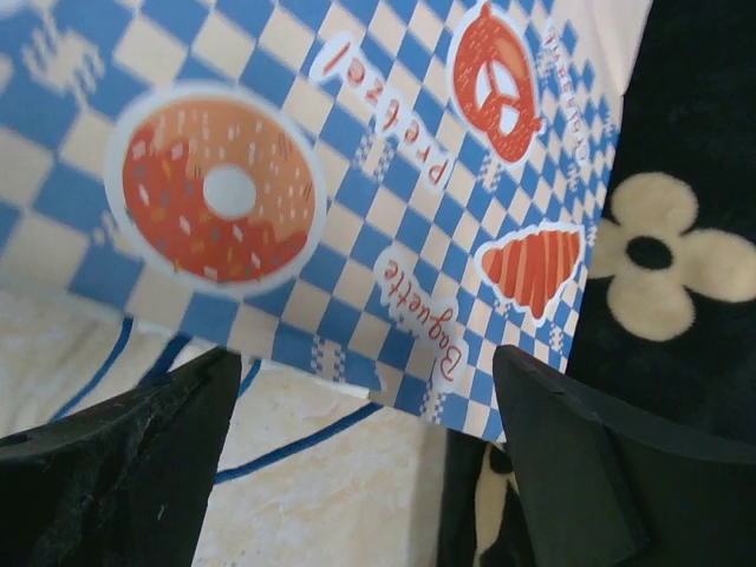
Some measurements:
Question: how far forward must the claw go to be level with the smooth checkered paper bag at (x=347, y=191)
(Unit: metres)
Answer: Close to 0.024 metres.

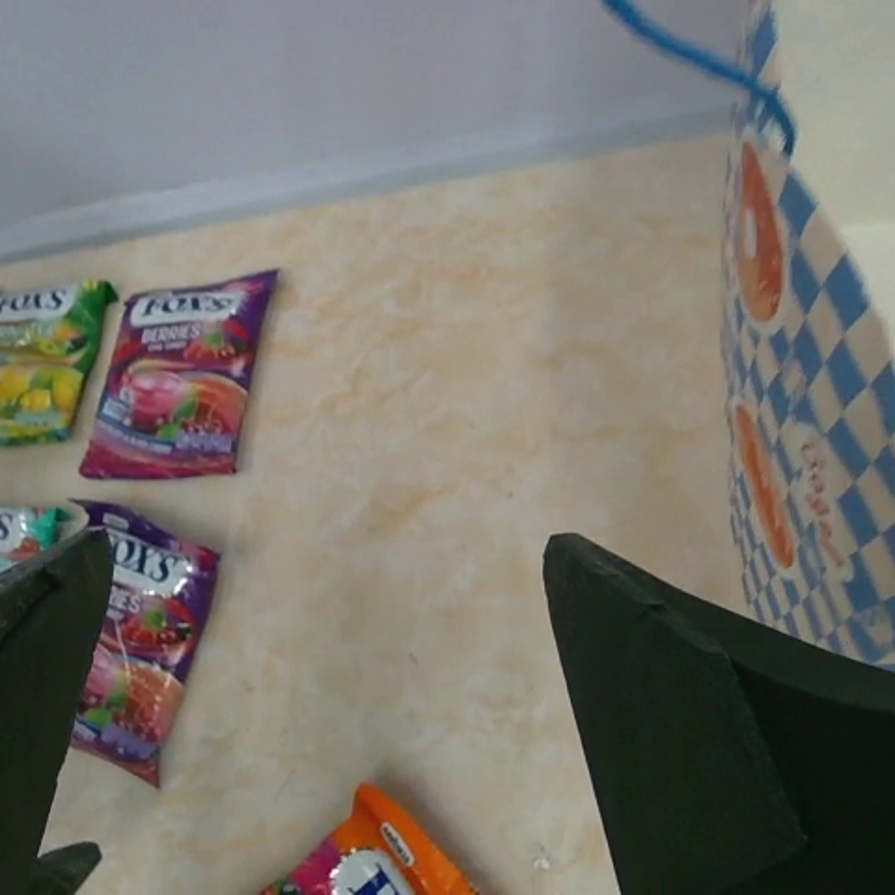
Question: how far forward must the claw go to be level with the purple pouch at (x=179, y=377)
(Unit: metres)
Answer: Close to 0.293 metres.

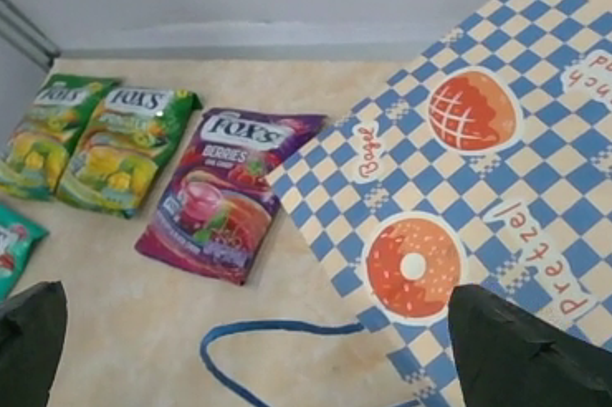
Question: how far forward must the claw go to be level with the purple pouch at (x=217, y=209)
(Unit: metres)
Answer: Close to 0.268 metres.

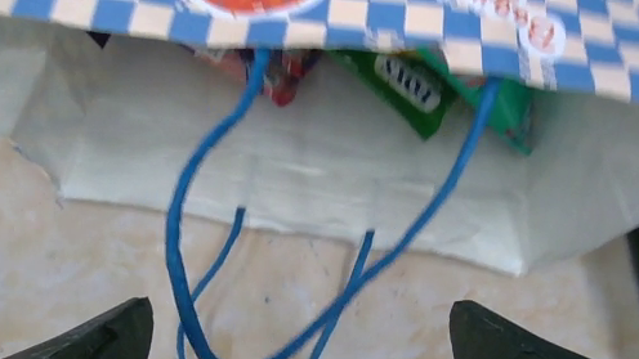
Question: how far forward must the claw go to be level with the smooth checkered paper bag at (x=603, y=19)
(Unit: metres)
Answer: Close to 0.081 metres.

